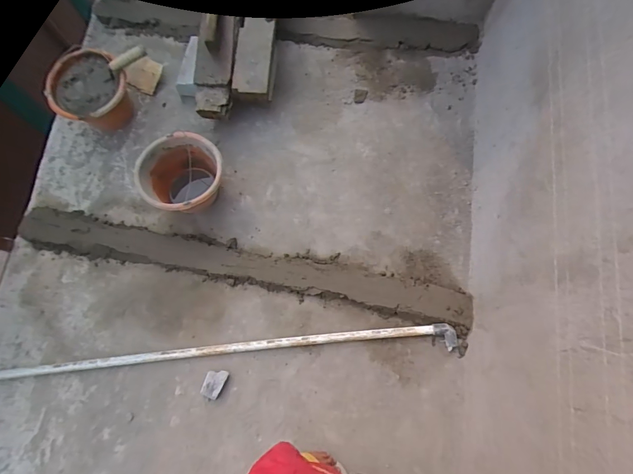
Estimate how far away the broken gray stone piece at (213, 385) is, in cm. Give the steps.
Opposite edges: (223, 370), (209, 399)
Actual span ≈ 9.7 cm
Span in pixels = √((223 - 209)² + (399 - 370)²) = 32 px
Focal length ≈ 390 px
Distance = focal length × actual span / span in pixels = 390 × 9.7 / 32 = 118.2 cm
